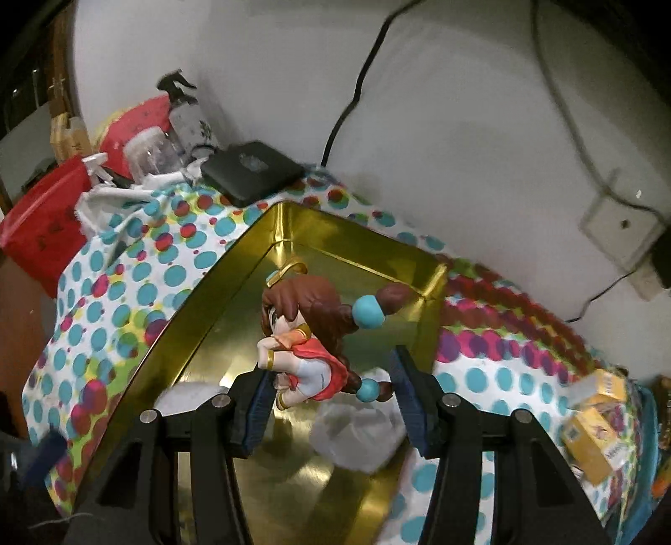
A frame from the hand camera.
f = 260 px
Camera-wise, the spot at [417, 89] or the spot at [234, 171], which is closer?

spot at [417, 89]

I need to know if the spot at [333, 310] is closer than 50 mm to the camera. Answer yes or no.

No

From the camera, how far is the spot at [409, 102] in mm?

206

